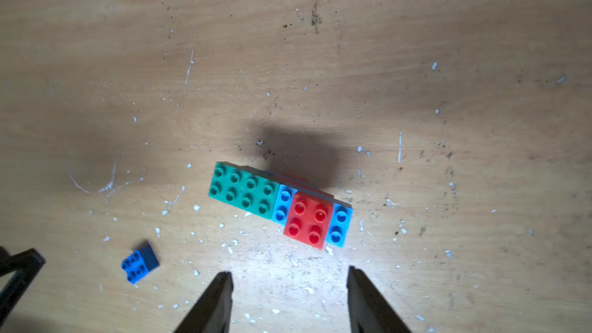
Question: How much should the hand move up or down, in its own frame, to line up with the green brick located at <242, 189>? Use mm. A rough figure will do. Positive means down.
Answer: 27

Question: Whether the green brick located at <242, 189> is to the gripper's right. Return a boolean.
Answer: false

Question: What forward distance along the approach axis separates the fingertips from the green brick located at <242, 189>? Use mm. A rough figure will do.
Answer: 103

